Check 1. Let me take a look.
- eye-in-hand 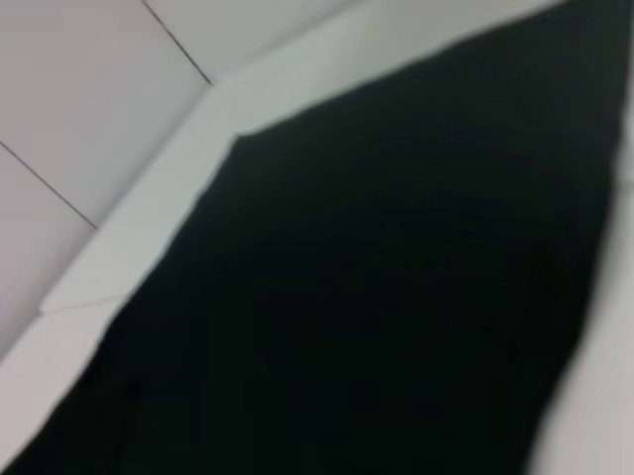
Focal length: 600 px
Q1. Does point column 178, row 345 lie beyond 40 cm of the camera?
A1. Yes

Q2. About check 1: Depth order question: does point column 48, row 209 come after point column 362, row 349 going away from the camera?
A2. Yes

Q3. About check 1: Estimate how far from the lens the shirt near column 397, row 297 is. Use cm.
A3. ~42.2 cm

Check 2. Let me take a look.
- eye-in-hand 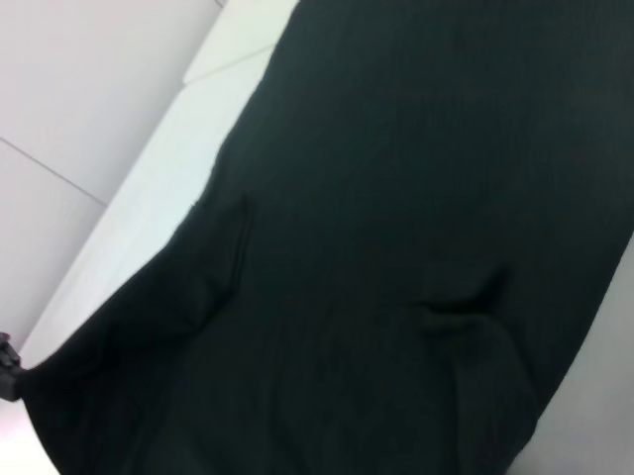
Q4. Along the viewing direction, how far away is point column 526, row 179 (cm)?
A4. ~33.9 cm

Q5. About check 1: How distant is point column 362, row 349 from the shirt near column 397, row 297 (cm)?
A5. ~4.5 cm

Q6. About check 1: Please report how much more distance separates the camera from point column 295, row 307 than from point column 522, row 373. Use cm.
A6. ~16.9 cm

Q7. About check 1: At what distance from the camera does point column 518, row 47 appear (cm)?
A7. ~56.8 cm

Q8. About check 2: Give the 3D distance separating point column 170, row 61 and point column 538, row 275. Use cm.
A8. ~87.2 cm

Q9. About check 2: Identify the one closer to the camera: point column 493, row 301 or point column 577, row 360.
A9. Point column 577, row 360

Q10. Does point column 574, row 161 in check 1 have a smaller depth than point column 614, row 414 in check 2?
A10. No

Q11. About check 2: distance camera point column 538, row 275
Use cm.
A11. ~30.2 cm

